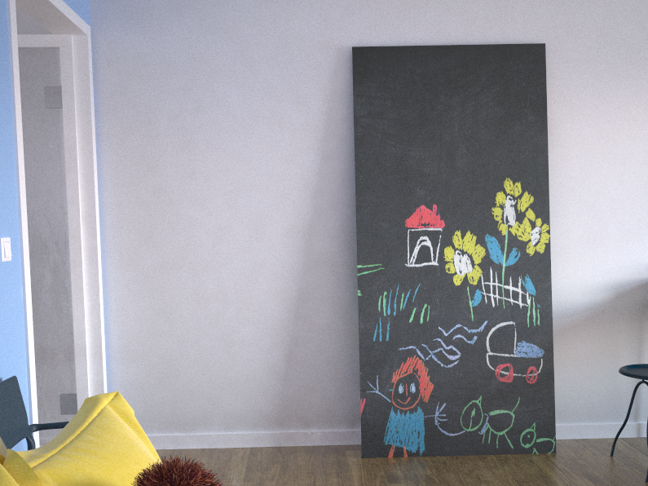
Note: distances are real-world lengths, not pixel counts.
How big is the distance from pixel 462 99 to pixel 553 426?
5.49 feet

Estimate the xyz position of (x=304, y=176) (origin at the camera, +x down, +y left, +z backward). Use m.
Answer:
(-0.33, 0.10, -3.66)

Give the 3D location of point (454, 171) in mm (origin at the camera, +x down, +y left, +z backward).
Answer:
(-349, -641, -3599)

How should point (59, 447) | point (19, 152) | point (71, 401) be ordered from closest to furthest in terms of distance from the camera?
1. point (59, 447)
2. point (19, 152)
3. point (71, 401)

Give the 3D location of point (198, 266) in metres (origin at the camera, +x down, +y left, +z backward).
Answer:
(0.12, 0.64, -3.65)

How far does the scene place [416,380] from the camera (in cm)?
352

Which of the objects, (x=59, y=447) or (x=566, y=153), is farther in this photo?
(x=566, y=153)

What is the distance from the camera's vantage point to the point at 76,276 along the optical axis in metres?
3.51

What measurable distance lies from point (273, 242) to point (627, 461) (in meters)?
2.00

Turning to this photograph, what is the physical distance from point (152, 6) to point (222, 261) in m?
1.30

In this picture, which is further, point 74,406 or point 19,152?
point 74,406

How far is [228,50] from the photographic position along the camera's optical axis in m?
3.63

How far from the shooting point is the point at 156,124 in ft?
11.9

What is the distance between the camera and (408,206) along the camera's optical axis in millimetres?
3577

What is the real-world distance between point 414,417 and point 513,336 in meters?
0.63

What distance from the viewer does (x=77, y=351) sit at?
11.5 ft

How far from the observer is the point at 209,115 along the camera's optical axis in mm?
3633

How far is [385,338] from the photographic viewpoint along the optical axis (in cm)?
353

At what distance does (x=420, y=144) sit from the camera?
3.60m

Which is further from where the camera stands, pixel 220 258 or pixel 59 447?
pixel 220 258

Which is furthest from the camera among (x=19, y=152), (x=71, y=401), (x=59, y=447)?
(x=71, y=401)

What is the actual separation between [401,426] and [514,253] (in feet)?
3.34

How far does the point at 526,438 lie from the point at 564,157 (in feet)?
4.65
